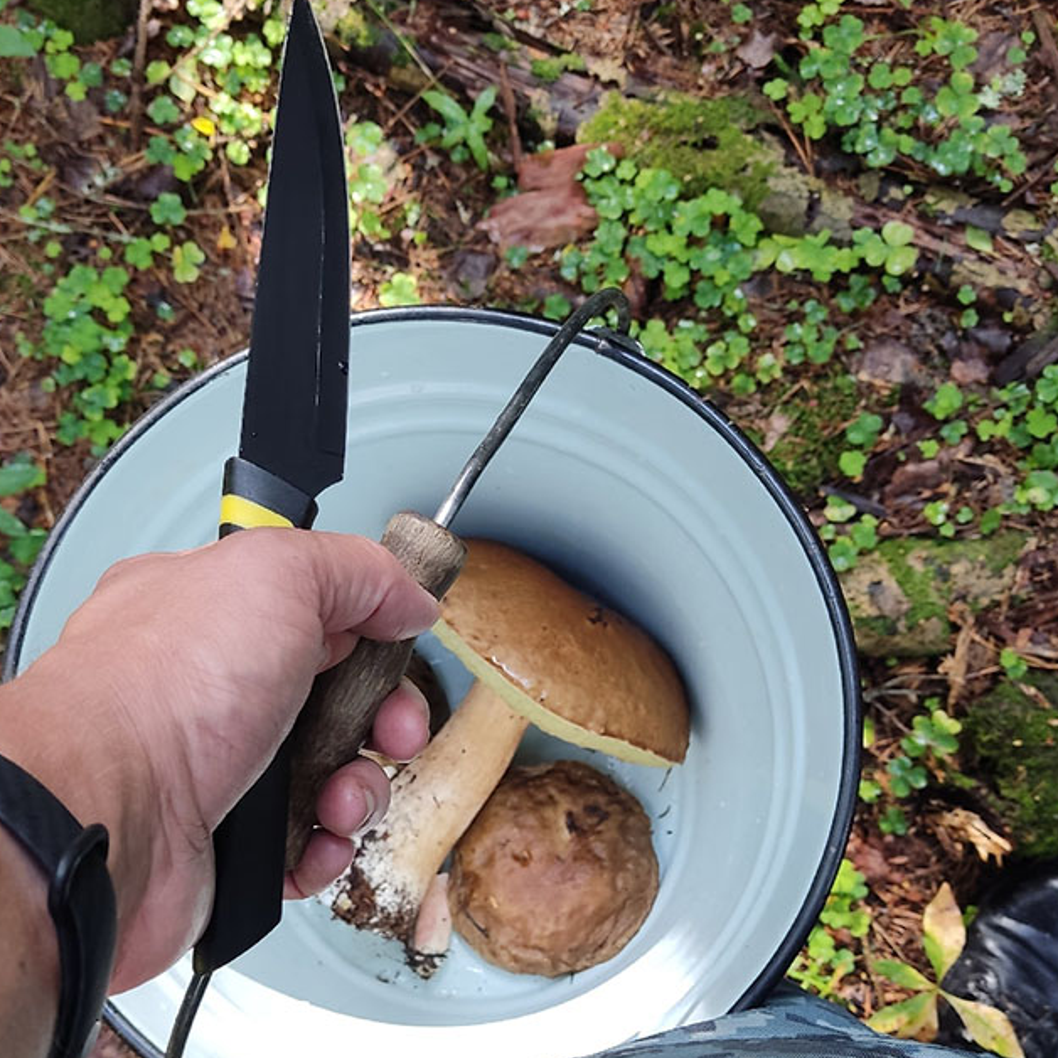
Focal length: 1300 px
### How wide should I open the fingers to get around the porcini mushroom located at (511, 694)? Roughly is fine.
11 centimetres

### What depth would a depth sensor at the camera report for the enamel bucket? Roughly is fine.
I'd say 57 centimetres.

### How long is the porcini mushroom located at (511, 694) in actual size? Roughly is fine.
Roughly 17 centimetres.

